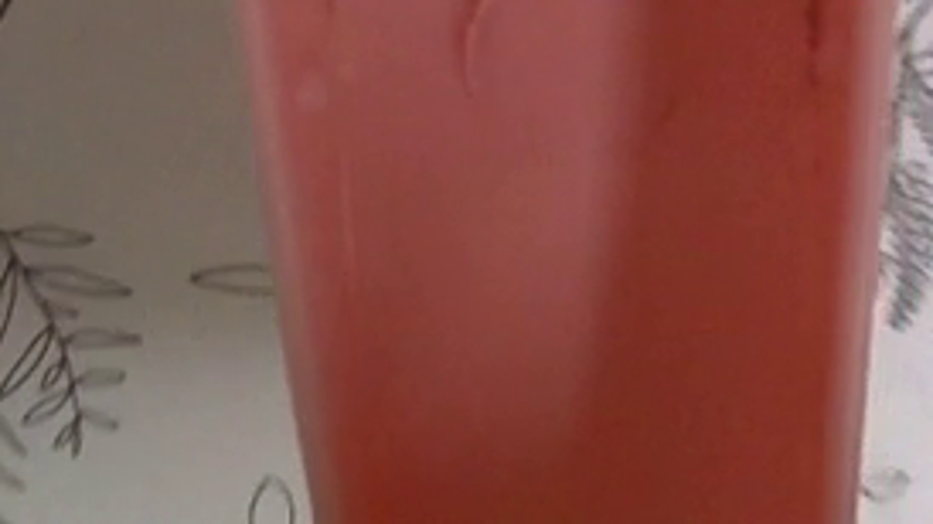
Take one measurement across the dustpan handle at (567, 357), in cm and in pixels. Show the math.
True span ~ 2.4 cm
Edge pixels: (291, 357), (863, 357)
Span in the image = 863 - 291 = 572 px
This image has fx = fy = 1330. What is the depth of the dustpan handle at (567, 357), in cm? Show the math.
Distance from the camera = focal length * true span / span in the image = 1330 * 2.4 / 572 = 5.6 cm
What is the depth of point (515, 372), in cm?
5.8
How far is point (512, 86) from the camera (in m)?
0.053
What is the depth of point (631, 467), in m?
0.060
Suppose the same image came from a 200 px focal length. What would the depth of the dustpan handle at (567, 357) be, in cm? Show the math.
Distance from the camera = focal length * true span / span in the image = 200 * 2.4 / 572 = 0.8 cm
